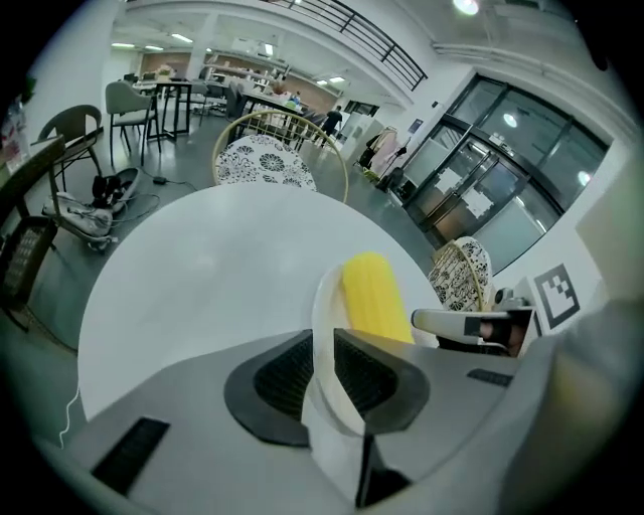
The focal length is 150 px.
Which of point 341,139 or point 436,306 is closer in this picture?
point 436,306

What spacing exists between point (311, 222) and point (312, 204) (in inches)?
1.88

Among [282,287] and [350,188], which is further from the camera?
[350,188]

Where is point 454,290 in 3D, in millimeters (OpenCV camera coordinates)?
(503, 134, 477)

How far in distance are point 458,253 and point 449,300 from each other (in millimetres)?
190

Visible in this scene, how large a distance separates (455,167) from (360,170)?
2.419m

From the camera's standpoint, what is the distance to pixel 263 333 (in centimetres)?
11.8

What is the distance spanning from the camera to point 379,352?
0.064 m

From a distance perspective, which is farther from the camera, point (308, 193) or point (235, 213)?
point (308, 193)

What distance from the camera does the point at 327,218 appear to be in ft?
0.845

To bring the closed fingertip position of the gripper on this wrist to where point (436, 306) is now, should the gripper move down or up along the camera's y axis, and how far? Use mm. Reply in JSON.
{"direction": "down", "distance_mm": 52}

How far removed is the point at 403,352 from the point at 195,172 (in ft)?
5.796

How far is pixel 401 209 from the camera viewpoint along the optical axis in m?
3.570

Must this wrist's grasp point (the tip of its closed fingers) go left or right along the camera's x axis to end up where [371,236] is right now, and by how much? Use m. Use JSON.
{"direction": "right", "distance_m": 0.088}

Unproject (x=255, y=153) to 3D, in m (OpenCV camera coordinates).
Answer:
(-0.265, -0.394, 0.493)

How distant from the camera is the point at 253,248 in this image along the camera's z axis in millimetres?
159

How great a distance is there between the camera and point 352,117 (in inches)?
164.64

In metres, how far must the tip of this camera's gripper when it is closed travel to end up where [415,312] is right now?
0.119

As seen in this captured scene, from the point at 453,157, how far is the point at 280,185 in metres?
4.316

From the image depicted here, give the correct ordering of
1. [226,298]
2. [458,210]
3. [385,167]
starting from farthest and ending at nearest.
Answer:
[385,167]
[458,210]
[226,298]

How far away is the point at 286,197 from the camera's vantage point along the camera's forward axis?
23.5 centimetres

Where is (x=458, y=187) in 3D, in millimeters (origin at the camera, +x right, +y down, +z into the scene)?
(2887, -1468, 2488)

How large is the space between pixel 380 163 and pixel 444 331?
438.9 cm

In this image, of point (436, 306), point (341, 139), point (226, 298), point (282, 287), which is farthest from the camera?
point (341, 139)

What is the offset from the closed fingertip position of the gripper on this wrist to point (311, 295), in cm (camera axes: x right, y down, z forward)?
(-2.2, -1.0, 5.4)

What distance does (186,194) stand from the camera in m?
0.877

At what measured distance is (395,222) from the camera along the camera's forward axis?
109.01 inches
